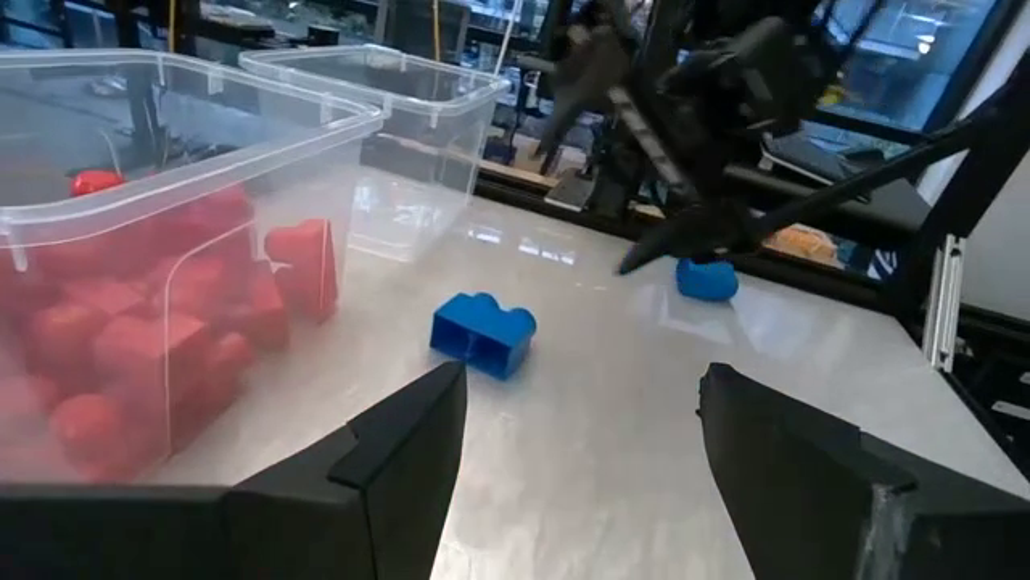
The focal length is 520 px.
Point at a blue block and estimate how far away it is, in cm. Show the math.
Pixel: (705, 281)
Opposite edges: (676, 279), (737, 282)
Size in the image = sqrt((737 - 676)^2 + (282 - 279)^2) = 61 px
Real size: about 6.1 cm
Distance = focal length * real size / size in the image = 520 * 6.1 / 61 = 52.0 cm
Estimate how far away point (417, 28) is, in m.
2.61
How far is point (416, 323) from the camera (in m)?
0.40
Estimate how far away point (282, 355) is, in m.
0.34
